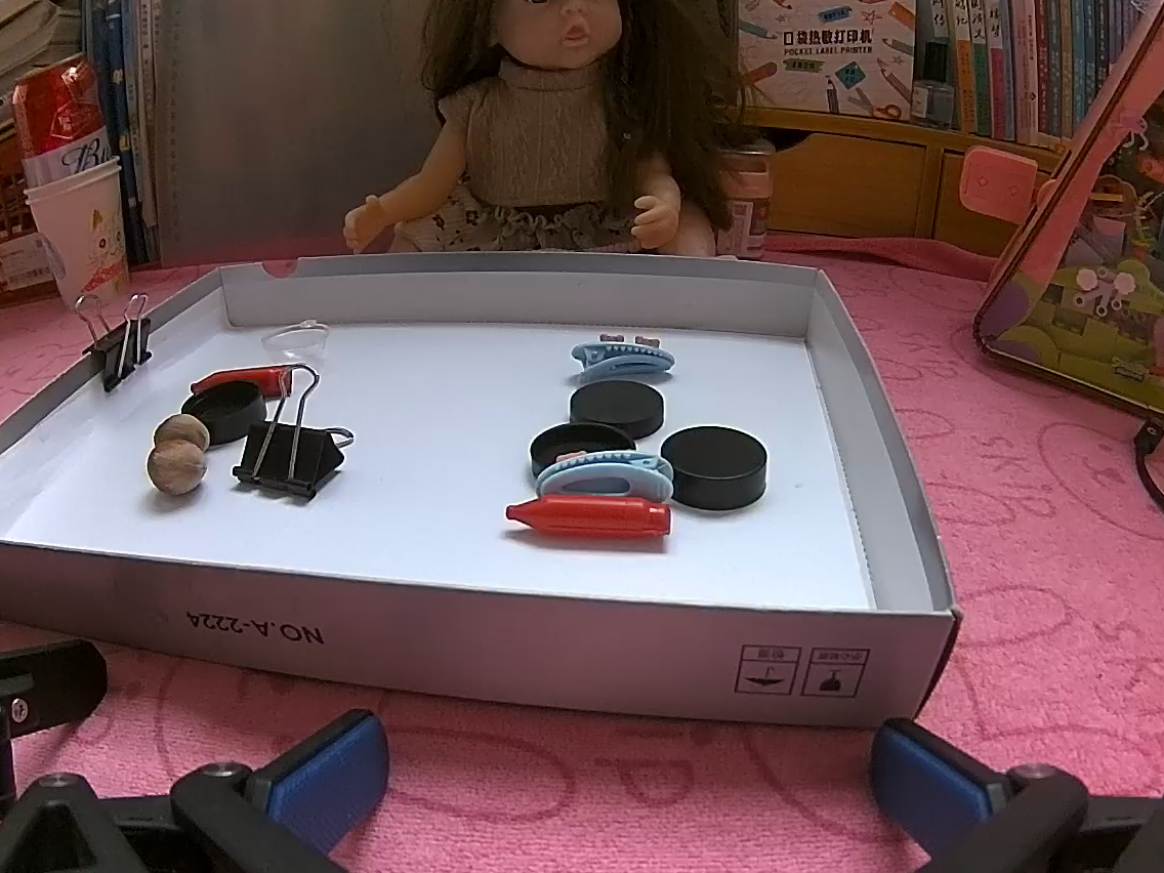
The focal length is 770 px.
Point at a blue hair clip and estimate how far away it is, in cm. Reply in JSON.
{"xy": [619, 469], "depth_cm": 21.6}
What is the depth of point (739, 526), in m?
0.222
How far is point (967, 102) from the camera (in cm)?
41.4
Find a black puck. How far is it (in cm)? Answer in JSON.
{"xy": [721, 464], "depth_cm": 22.7}
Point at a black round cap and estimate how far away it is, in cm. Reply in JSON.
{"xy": [232, 405], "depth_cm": 25.9}
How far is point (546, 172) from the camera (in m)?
0.381
